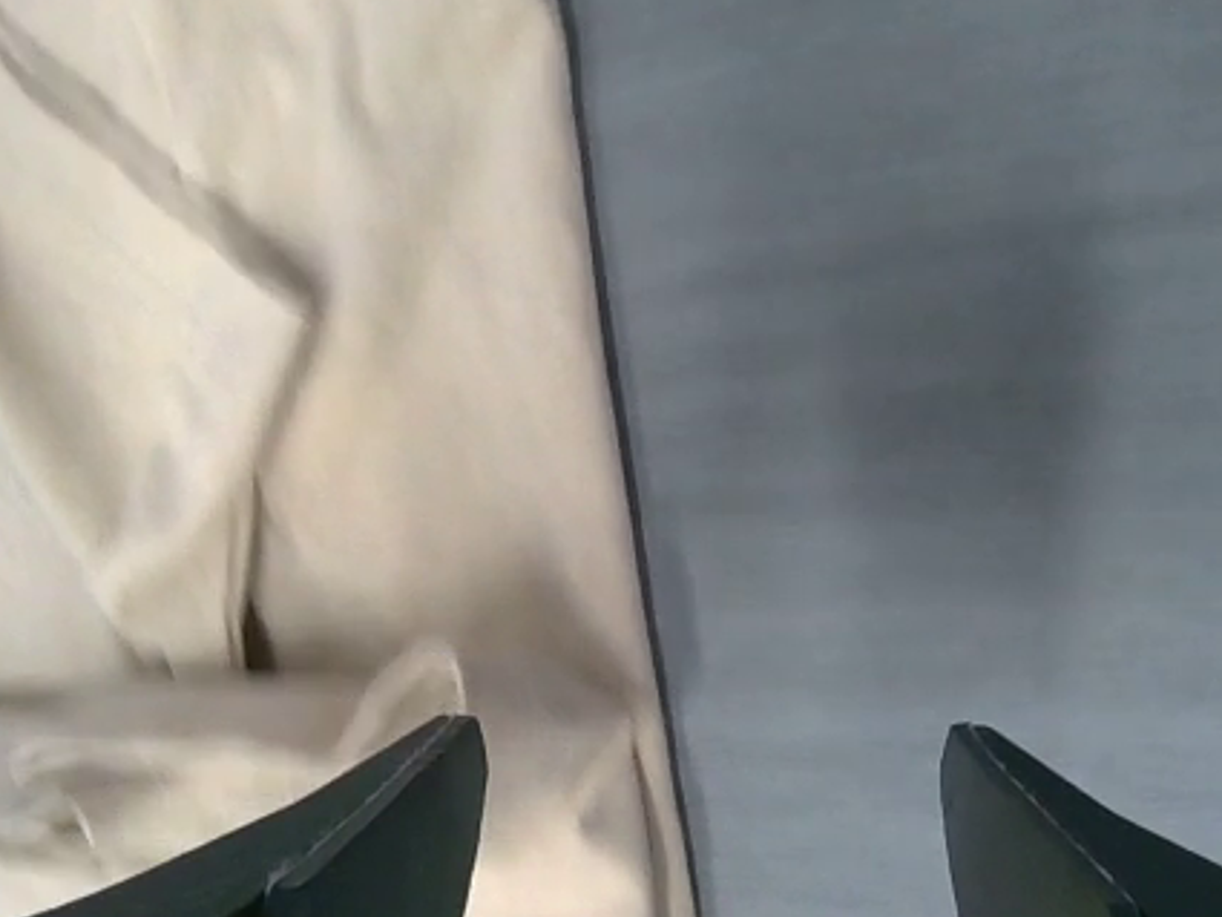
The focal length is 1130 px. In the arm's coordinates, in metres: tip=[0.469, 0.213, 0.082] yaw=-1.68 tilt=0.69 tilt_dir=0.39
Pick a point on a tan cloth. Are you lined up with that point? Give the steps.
Tan cloth: pixel (199, 291)
Going straight down, the gripper lands at: (832, 625)
Gap right in the image ≈ -0.125 m
Gap up in the image ≈ 0.057 m
Image right, in the arm's axes = (cos(yaw), sin(yaw)) = (cos(-1.68), sin(-1.68)) = (-0.109, -0.994)
Image up, in the arm's axes = (-sin(yaw), cos(yaw)) = (0.994, -0.109)
Move = gap right · image right + gap up · image up = -0.125 · (-0.109, -0.994) + 0.057 · (0.994, -0.109) = (0.070, 0.118) m
New position = tip + move = (0.469, 0.213) + (0.070, 0.118) = (0.539, 0.331) m
Distance to move = √(0.070² + 0.118²) = 0.137 m
Lined up (within 0.02 m)? 0.137 ≥ 0.02, so no
